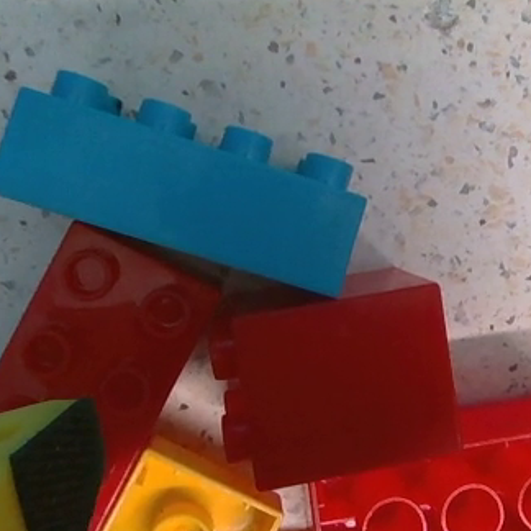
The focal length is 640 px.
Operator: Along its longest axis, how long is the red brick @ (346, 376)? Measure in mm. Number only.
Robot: 46
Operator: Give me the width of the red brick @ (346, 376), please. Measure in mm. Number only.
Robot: 32
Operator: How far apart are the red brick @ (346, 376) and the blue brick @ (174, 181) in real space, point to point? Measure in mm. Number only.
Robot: 46
